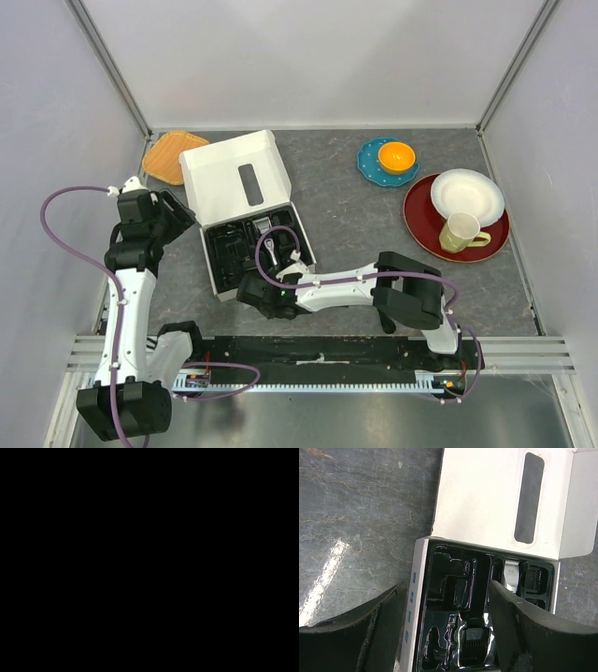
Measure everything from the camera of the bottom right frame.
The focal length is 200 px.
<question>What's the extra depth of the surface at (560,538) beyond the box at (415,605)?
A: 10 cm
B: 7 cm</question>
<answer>A: 10 cm</answer>
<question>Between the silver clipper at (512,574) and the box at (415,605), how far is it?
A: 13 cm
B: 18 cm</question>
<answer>B: 18 cm</answer>
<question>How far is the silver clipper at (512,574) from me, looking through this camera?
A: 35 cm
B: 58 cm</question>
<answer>A: 35 cm</answer>
